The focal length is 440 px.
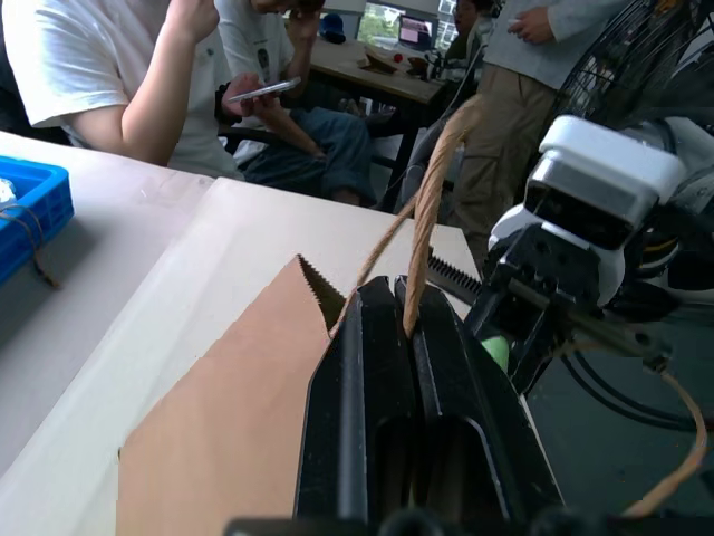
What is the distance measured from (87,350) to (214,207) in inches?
10.85

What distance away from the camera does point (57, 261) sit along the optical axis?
42.8 cm

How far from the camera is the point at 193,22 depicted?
27.91 inches

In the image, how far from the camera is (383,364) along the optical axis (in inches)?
2.52

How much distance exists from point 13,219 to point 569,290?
0.437m

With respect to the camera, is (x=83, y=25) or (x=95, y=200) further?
(x=83, y=25)

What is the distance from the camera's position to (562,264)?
18.5 cm

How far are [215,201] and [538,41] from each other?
3.259ft

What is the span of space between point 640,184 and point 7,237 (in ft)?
1.510

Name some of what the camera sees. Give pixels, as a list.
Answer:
- cord [430, 212]

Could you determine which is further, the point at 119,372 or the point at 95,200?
the point at 95,200

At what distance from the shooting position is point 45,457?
280 mm

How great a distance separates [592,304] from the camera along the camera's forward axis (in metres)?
0.179

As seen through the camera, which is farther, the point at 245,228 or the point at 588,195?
the point at 245,228

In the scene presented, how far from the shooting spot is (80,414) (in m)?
0.308

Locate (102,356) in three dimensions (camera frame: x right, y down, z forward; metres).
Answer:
(-0.206, 0.069, 0.352)

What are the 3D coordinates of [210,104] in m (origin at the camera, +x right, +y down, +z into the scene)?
(-0.313, -0.355, 0.931)

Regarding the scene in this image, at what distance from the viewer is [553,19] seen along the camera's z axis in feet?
3.546
